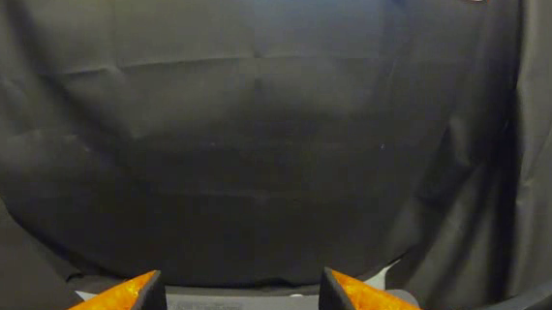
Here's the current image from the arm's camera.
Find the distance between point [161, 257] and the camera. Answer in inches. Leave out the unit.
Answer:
31.6
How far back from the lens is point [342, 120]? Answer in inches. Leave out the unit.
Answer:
25.9
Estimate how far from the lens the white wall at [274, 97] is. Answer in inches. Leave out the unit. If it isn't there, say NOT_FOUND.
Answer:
NOT_FOUND
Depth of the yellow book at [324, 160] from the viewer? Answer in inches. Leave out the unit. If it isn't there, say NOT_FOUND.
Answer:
NOT_FOUND
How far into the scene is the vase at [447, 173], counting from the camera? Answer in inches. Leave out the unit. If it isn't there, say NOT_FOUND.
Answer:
NOT_FOUND
